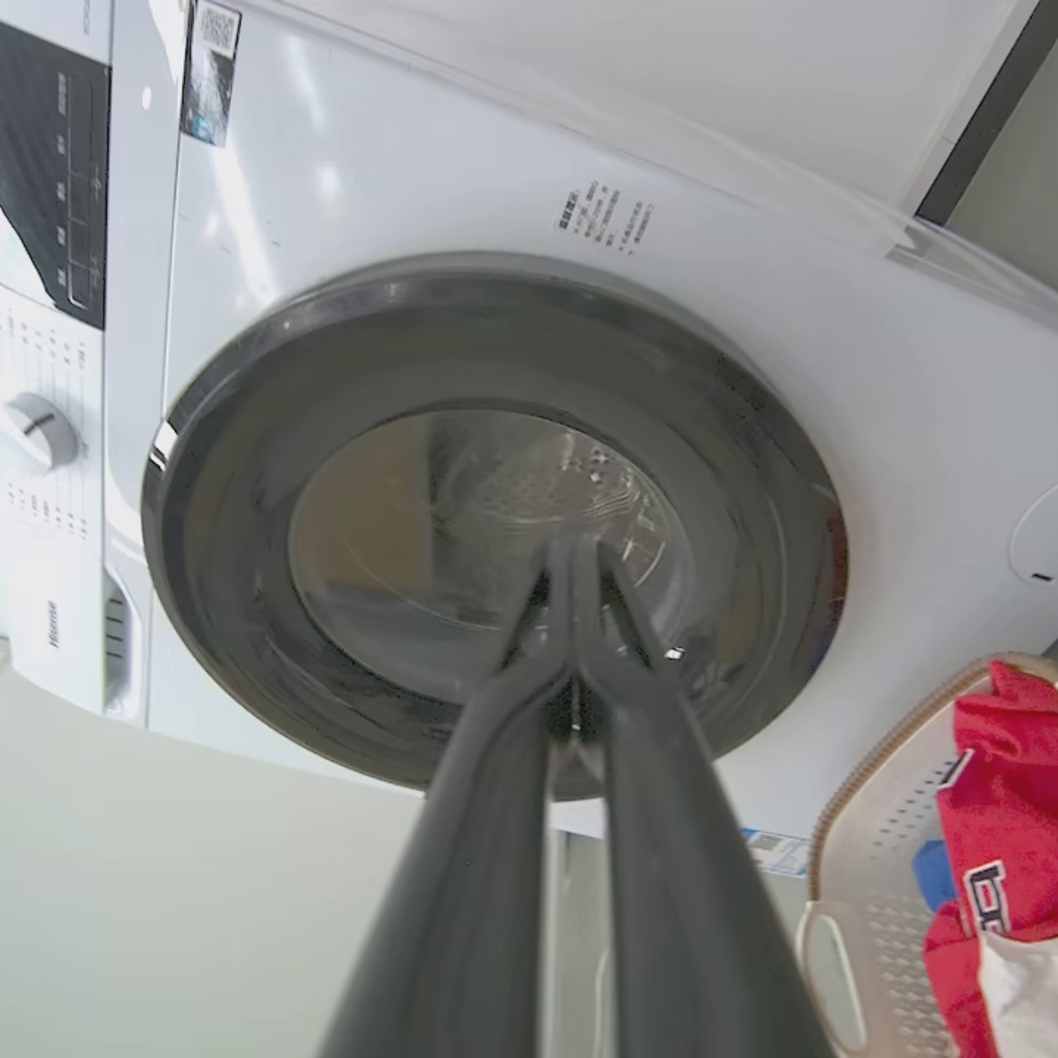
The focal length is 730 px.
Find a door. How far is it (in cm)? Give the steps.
Location: (764, 485)
Edges: (151, 558), (828, 479)
Size in the image = √((828 - 151)² + (558 - 479)²) = 682 px
Physical size ≈ 44.6 cm
Depth = focal length × physical size / size in the image = 730 × 44.6 / 682 = 47.7 cm
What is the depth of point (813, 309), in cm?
42.5
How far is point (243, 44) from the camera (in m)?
0.35
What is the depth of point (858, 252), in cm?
40.6
